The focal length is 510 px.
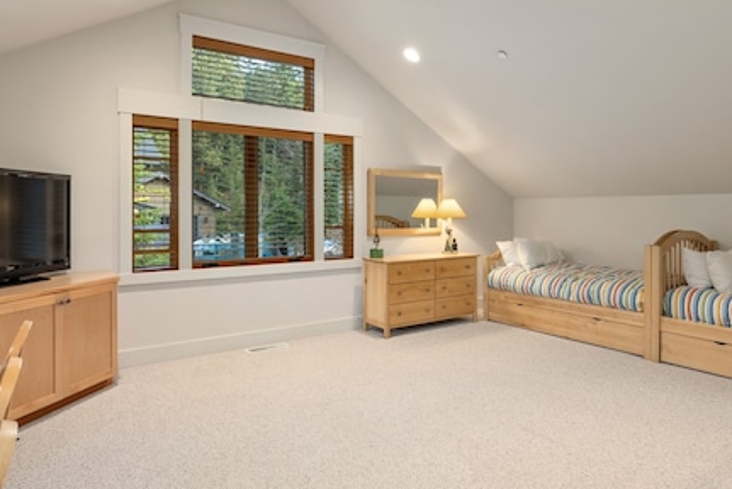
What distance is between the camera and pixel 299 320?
4820mm

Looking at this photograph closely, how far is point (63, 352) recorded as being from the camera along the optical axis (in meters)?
3.30

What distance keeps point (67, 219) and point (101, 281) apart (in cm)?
58

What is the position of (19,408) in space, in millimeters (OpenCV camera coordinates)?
(-1785, 845, 3028)

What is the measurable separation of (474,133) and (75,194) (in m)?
3.39

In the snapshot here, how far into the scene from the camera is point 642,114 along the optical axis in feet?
11.7

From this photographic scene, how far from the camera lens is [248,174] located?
15.0ft

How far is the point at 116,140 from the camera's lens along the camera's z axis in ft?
13.2

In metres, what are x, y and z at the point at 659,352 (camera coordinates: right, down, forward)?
(2.25, 0.83, 3.71)

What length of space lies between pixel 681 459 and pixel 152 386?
10.5ft

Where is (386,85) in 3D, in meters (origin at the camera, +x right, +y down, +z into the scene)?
(0.22, -1.60, 5.07)

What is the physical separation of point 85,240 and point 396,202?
2.70m

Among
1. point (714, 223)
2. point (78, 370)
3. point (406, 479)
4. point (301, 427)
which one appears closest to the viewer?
point (406, 479)

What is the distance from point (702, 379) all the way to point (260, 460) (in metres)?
2.87

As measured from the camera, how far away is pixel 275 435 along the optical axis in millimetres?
2803

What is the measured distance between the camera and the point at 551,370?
3.62 metres

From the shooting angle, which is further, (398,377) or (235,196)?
(235,196)

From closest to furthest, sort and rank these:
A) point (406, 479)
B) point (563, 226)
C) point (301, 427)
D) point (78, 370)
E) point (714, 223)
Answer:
point (406, 479) < point (301, 427) < point (78, 370) < point (714, 223) < point (563, 226)

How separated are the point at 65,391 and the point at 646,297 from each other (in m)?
3.95

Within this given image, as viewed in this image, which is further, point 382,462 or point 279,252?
point 279,252

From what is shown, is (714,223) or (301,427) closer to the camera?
(301,427)

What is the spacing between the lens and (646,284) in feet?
12.3

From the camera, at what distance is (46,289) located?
3172 mm
